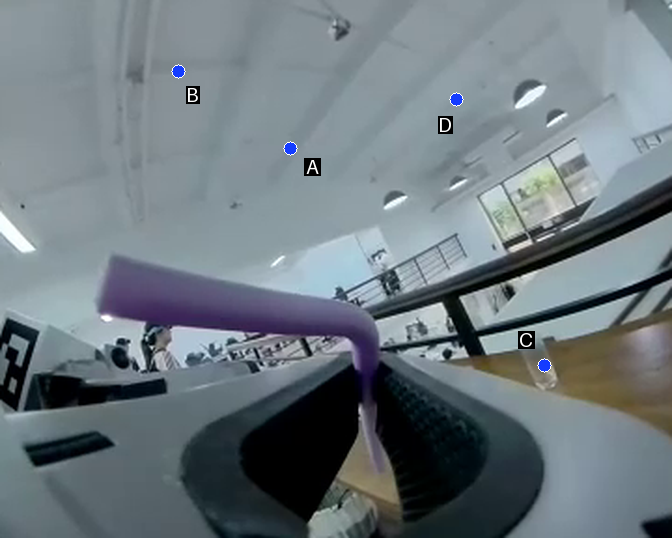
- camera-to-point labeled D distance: 16 feet.
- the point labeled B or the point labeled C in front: The point labeled C.
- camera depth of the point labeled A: 15 feet.
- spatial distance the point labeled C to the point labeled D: 19 feet.
